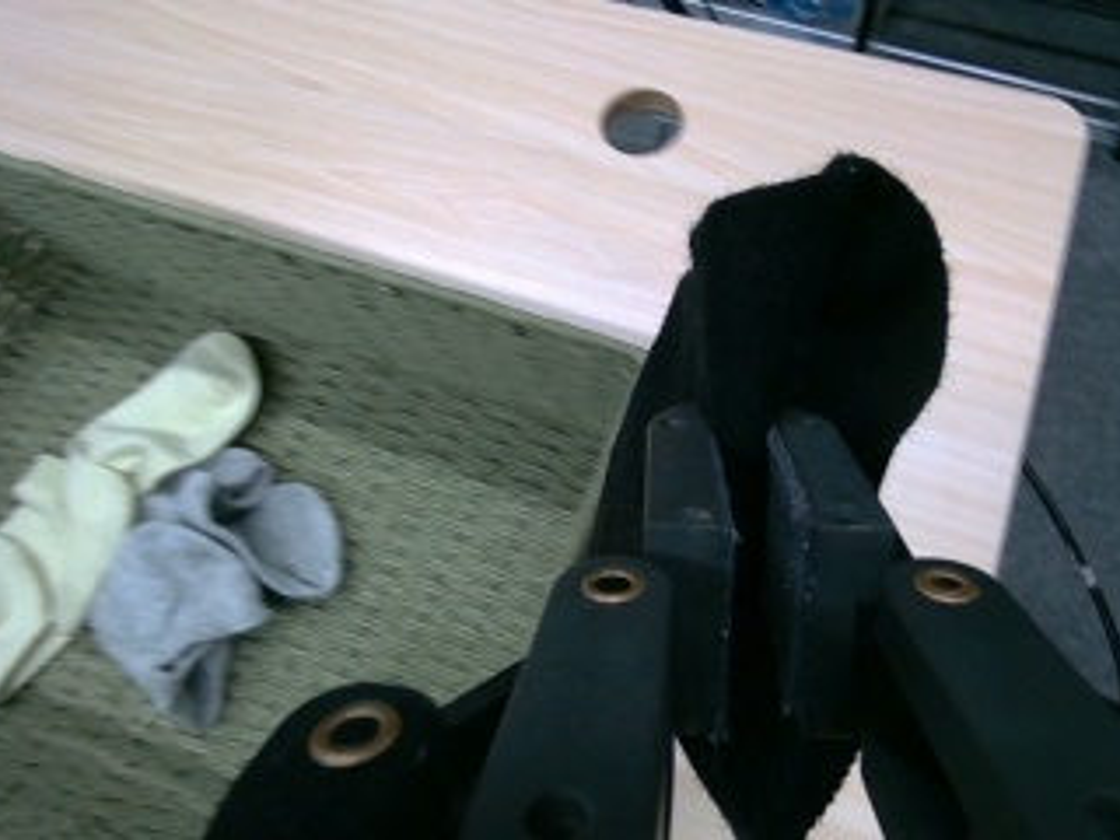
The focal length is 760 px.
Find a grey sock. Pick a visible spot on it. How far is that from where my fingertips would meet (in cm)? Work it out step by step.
Where the fingertips would meet: pixel (726, 478), depth: about 11.2 cm
Grey sock: pixel (180, 593), depth: about 34.8 cm
Ahead = object depth - fingertip depth = 34.8 - 11.2 = 23.6 cm
Right of the fingertips: about -23.3 cm
Down from the fingertips: about 7.1 cm
Total distance = sqrt(ahead^2 + right^2 + down^2) = sqrt(23.6^2 + (-23.3)^2 + 7.1^2) = 33.9 cm
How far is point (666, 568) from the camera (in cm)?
7.8
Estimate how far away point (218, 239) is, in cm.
31.7
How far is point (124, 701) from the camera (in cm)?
36.0
